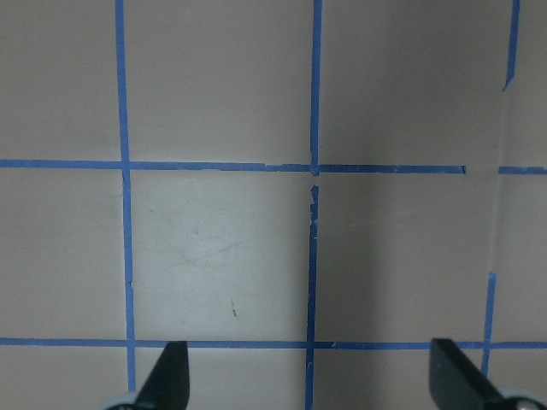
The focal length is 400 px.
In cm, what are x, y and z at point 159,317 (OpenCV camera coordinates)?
(-15.5, 14.8, 52.9)

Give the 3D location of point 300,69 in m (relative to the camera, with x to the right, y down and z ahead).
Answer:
(0.030, -0.169, 0.489)

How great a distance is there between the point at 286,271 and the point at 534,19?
0.440 metres

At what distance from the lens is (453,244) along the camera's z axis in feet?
1.704

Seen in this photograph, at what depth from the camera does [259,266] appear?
0.521 m

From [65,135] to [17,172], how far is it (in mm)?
79

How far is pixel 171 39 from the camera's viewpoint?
0.483 meters

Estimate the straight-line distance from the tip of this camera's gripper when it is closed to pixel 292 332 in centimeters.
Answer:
39.0

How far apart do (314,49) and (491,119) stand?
23.9 centimetres

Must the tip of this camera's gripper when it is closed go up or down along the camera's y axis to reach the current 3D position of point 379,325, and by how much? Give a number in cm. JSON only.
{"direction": "down", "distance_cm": 10.2}

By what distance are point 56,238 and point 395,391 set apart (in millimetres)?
497

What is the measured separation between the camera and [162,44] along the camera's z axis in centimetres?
48.4

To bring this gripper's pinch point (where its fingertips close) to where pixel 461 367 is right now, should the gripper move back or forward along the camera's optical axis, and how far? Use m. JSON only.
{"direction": "back", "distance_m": 0.039}

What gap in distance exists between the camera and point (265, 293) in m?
0.526

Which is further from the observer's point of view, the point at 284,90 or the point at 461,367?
the point at 284,90

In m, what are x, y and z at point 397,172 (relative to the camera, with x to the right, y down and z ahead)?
(0.156, -0.044, 0.506)

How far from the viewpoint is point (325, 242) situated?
518 mm

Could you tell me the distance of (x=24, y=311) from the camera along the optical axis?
0.525 metres

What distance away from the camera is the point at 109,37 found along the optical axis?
0.482 metres

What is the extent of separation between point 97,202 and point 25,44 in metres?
0.210

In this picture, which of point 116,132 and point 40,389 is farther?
point 40,389

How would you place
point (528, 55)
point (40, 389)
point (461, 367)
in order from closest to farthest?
point (461, 367)
point (528, 55)
point (40, 389)

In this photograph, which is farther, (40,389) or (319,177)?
(40,389)

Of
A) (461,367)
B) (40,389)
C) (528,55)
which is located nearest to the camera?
(461,367)

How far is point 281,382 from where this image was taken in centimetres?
54.2

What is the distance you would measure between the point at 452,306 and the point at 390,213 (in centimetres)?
15.4

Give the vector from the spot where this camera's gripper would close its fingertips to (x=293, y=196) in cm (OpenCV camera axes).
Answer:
(1.0, -7.1, 34.9)
